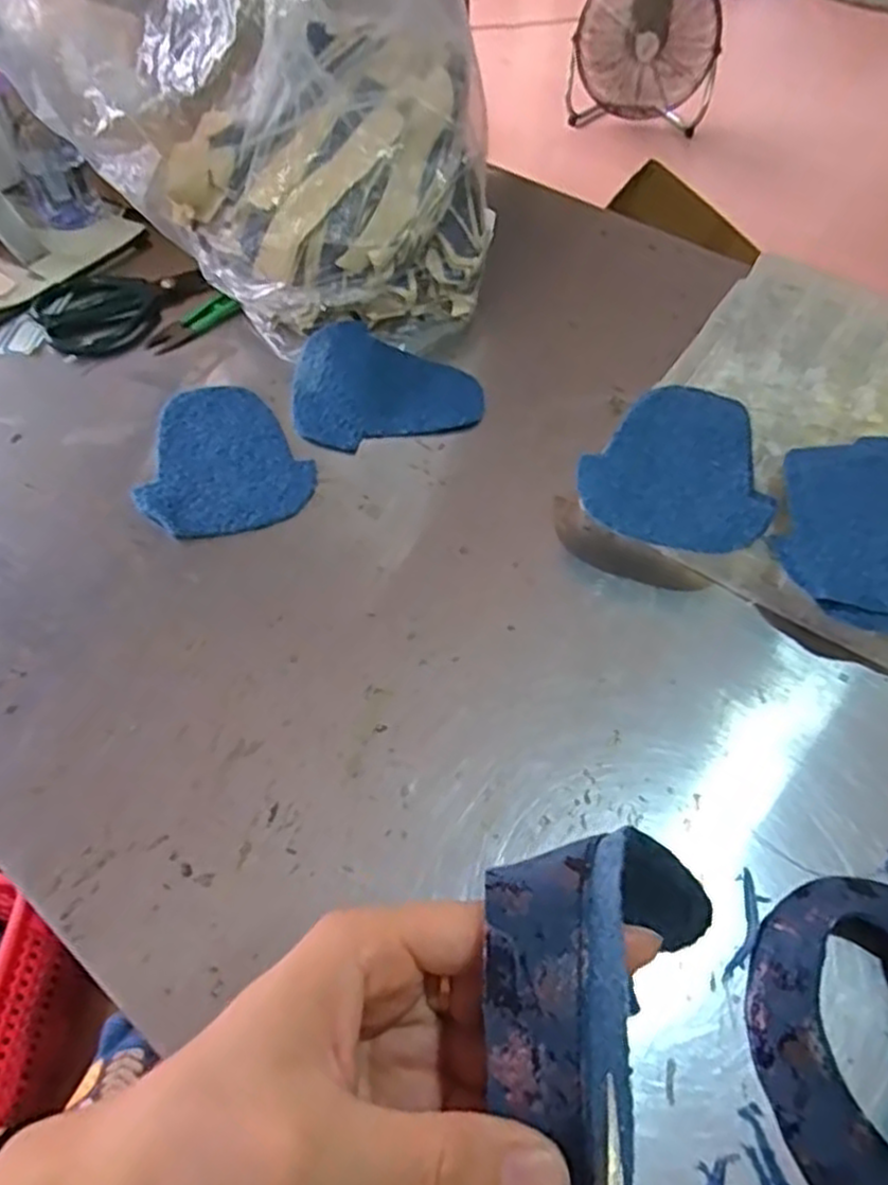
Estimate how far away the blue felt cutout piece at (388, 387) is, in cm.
61.5
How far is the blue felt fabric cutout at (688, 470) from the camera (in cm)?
53.7
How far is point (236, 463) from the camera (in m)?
0.580
